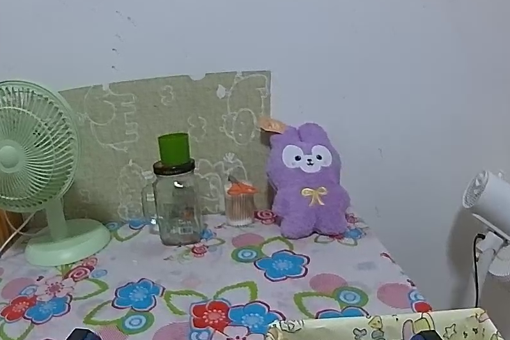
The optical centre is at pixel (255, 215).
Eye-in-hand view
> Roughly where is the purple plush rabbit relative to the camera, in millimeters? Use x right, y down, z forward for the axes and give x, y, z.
(91, -106, 693)
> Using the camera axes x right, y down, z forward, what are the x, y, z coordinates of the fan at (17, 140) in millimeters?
(-351, -127, 500)
